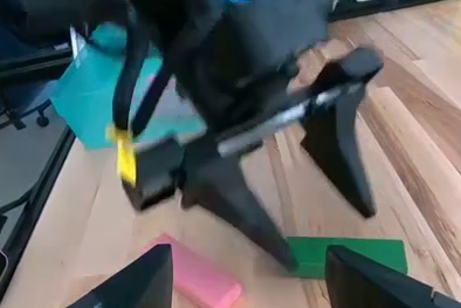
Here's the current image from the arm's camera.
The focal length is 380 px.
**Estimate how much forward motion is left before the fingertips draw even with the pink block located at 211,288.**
110 mm

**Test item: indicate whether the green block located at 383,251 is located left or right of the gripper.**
right

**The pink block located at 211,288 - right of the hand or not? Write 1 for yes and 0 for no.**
0

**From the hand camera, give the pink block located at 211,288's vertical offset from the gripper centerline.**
down: 86 mm

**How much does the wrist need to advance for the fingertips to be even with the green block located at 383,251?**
113 mm

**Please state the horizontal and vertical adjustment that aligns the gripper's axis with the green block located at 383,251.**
right: 89 mm; down: 60 mm

